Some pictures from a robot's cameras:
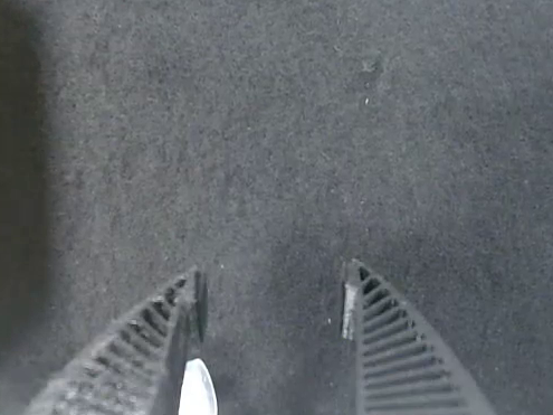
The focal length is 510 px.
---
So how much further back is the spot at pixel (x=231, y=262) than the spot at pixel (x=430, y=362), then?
7.0 cm
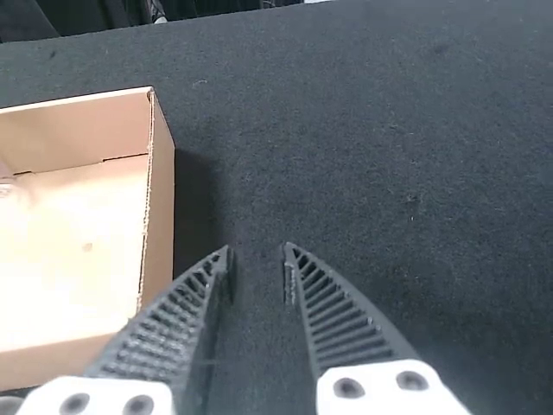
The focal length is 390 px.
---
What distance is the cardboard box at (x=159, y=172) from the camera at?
22.6 cm
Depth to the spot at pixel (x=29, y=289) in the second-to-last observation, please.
16.7 cm
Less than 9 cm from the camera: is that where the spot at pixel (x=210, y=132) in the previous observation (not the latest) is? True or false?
false
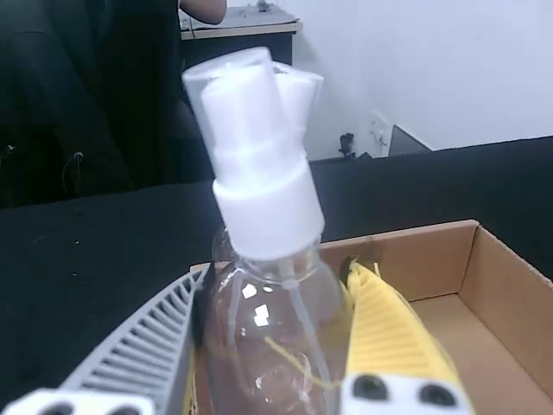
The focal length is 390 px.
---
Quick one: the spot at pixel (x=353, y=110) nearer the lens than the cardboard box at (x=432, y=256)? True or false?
false
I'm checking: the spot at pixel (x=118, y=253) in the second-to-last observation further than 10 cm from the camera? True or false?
true
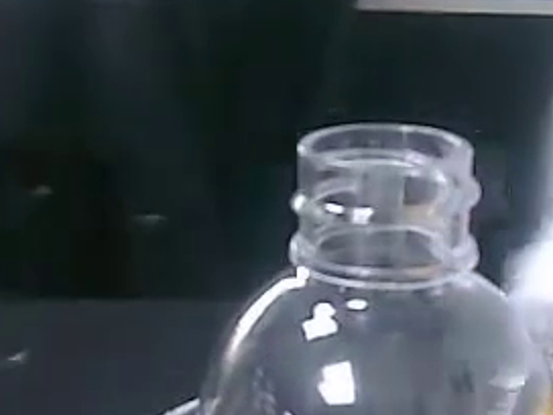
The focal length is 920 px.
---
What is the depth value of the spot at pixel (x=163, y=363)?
42.6 cm
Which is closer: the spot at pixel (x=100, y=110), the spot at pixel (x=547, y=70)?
the spot at pixel (x=100, y=110)
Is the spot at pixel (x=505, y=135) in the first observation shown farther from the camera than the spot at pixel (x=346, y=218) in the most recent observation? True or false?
true
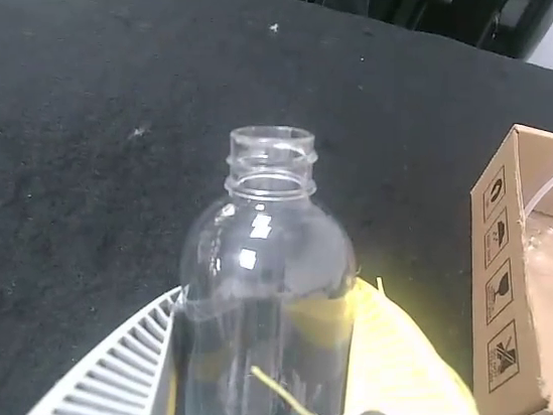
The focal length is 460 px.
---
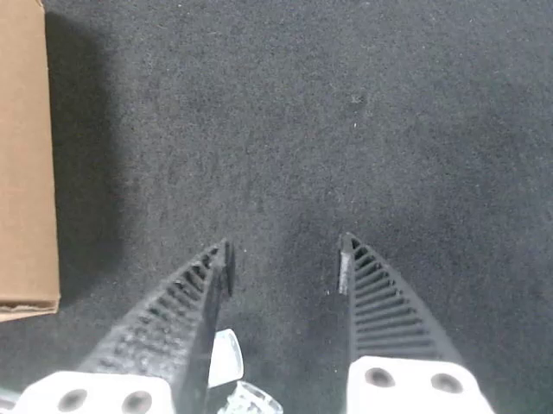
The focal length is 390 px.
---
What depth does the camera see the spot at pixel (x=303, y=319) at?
16.8 cm
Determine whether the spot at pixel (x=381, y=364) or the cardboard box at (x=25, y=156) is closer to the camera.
the spot at pixel (x=381, y=364)
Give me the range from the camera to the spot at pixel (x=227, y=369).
15.3 cm
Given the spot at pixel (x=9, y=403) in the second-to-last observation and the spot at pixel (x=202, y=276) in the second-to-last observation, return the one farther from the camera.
the spot at pixel (x=9, y=403) in the second-to-last observation
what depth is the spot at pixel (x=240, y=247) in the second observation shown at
23.2 cm
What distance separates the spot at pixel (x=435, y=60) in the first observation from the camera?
19.7 cm
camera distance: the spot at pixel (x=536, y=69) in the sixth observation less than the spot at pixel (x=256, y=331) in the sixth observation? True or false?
false
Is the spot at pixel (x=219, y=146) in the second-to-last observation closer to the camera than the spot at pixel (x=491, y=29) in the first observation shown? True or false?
false
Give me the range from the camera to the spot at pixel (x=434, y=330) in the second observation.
19.4 cm
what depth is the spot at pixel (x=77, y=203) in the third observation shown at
36.1 cm
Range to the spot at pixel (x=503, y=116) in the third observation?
81.3 cm
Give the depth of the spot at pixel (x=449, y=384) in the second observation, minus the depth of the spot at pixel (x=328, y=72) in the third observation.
-128.2 cm
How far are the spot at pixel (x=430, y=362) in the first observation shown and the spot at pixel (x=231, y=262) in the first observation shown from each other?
8.5 cm
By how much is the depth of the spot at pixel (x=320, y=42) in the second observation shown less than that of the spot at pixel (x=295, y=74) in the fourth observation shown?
28.5 cm
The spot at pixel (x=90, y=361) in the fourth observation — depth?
42.6 cm
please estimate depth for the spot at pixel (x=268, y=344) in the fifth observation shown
9.9 cm
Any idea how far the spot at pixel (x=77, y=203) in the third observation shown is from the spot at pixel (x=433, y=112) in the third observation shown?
94.8 cm
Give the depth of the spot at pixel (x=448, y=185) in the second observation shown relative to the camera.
24.3 cm
